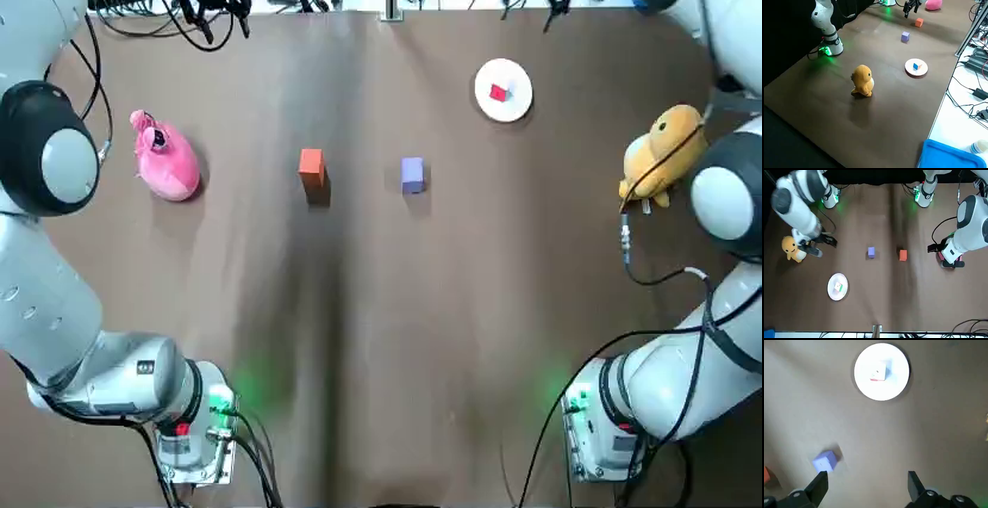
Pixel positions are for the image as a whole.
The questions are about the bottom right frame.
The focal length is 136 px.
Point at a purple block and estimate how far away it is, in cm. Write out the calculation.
Location: (825, 460)
Edge pixels: (815, 468), (836, 456)
Apparent span = sqrt((836 - 815)**2 + (468 - 456)**2) = 24 px
Actual span ~ 8.8 cm
Distance from the camera = focal length * actual span / apparent span = 136 * 8.8 / 24 = 49.9 cm
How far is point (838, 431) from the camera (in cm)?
52.8
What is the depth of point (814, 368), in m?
0.479
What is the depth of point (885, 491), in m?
0.580
